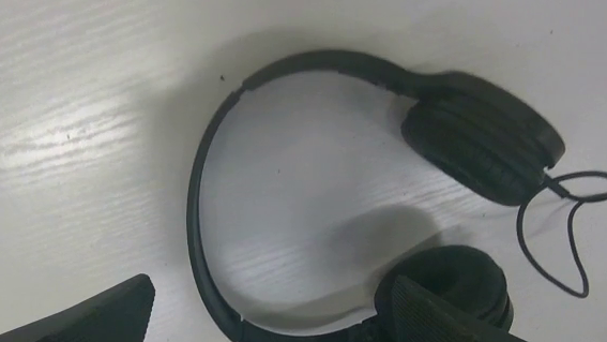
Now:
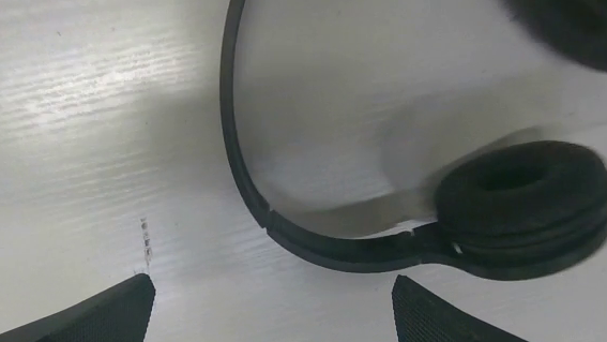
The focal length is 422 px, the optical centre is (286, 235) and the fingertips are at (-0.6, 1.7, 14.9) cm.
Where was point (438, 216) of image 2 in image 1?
[376, 310]
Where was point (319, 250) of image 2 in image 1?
out of view
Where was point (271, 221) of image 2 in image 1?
[241, 333]
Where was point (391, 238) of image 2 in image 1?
[343, 332]
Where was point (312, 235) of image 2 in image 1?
[276, 337]
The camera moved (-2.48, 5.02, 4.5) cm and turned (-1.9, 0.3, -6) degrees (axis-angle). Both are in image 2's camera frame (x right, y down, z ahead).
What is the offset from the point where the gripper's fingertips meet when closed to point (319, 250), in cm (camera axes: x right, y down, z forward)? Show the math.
Same point in image 1: out of view, so can't triangulate
Depth by eye ~ 19.7 cm
Right of the camera = (x - centre x) * depth / focal length = (319 - 286) * 19.7 / 422 = 1.5 cm
Down from the camera = (y - centre y) * depth / focal length = (250 - 235) * 19.7 / 422 = 0.7 cm
Offset = (right, down, depth) - fingertips = (1.5, 0.7, 19.7) - (-0.6, 1.7, 14.9) = (2.1, -1.0, 4.8) cm
Would the fingertips close on that exact spot? no
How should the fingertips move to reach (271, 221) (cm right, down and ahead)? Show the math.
Same point in image 1: (241, 333)
Lens distortion: small
Without the rotation = (241, 333) rotated by (1.9, -0.3, 6) degrees = (230, 313)
Shift in y = 313 - 221 = 92 px
Pixels from centre = 313 - 235 = 78 px
Depth = (focal length * move down - pixels from centre * move ahead) / shift = (422 * 5.02 - 78 * 4.5) / 92 = (2118.44 - 351) / 92 = 1767.44 / 92 = 19.2 cm
Right of the camera = (x - centre x) * depth / focal length = (271 - 286) * 19.2 / 422 = -0.7 cm
Down from the camera = (y - centre y) * depth / focal length = (221 - 235) * 19.2 / 422 = -0.6 cm
Offset = (right, down, depth) - fingertips = (-0.7, -0.6, 19.2) - (-0.6, 1.7, 14.9) = (-0.1, -2.3, 4.3) cm
Would the fingertips close on that exact spot? no
